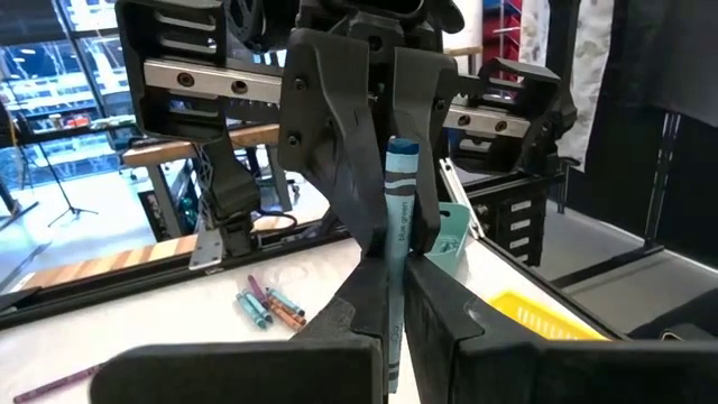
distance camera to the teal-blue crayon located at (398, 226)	0.102 m
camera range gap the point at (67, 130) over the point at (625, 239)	1.193 m
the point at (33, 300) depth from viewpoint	0.577 m
